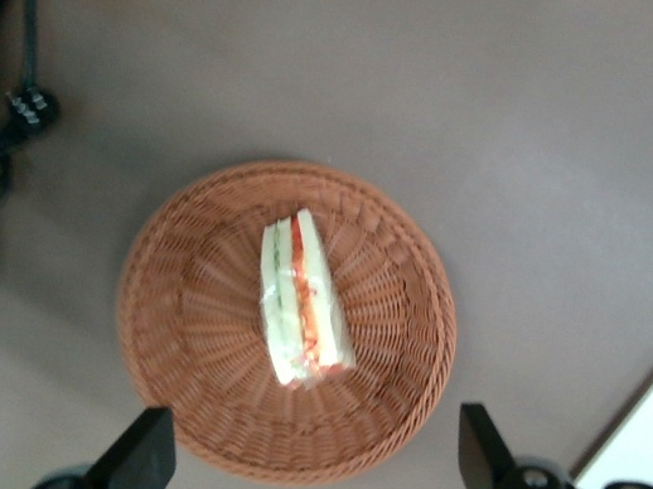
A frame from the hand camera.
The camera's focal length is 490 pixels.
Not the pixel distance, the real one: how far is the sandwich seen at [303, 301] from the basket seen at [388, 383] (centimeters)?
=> Just about 14.7 centimetres.
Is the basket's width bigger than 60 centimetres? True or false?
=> False.
